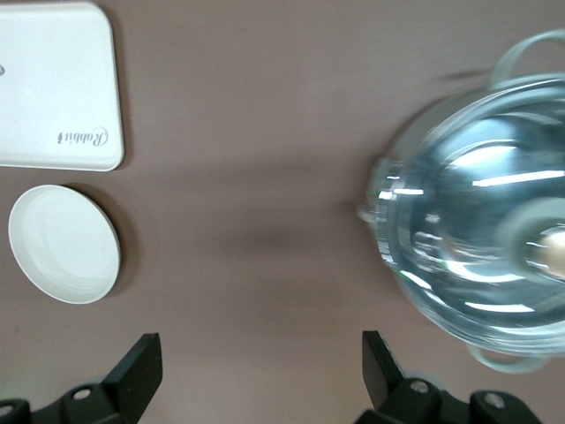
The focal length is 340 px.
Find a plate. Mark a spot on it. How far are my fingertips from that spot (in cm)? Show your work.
Where the fingertips would meet: pixel (262, 337), depth ≈ 16.4 cm
Plate: pixel (64, 245), depth ≈ 56.5 cm
Ahead = object depth - fingertip depth = 56.5 - 16.4 = 40.1 cm
Right of the fingertips ≈ -35.6 cm
Down from the fingertips ≈ -0.7 cm
Total distance = √(ahead² + right² + down²) = √(40.1² + (-35.6)² + (-0.7)²) = 53.6 cm
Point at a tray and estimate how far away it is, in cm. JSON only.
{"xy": [57, 84], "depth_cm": 48.3}
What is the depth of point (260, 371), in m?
0.55
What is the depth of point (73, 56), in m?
0.47
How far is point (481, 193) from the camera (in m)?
0.37
